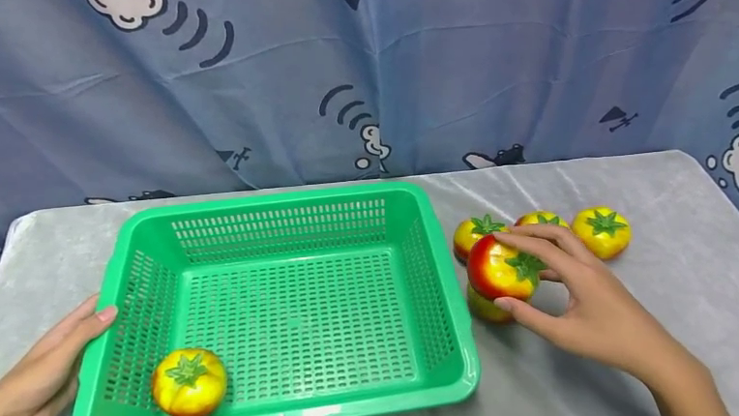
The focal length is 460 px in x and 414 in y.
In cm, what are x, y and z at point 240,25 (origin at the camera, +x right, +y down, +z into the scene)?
(-13.8, -21.5, 48.0)

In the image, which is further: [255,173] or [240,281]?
[255,173]

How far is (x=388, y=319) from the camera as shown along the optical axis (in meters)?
0.550

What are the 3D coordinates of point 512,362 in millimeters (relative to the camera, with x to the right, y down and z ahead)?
(158, 189, 525)

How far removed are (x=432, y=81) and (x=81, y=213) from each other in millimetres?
534

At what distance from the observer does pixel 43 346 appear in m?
0.426

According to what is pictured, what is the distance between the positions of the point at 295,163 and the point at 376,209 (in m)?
0.161

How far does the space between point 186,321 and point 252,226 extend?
5.68 inches

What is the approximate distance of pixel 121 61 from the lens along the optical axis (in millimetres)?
487

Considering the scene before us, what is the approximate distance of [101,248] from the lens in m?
0.628

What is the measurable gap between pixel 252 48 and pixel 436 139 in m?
0.290

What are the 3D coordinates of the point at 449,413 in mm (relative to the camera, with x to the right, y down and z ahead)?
(82, 234, 492)

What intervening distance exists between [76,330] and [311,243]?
26.5 centimetres

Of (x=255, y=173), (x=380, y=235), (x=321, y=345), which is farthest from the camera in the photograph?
(x=255, y=173)

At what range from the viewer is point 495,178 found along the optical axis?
68.6 cm

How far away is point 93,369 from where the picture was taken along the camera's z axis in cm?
42.6

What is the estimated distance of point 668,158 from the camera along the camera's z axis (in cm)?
70.2

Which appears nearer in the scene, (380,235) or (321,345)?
(321,345)

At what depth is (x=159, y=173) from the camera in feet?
2.126

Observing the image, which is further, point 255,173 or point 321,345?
point 255,173

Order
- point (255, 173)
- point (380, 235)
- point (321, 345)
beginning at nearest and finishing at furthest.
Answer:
point (321, 345), point (380, 235), point (255, 173)

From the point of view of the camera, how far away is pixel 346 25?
476 mm

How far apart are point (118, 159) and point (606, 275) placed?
58.8cm
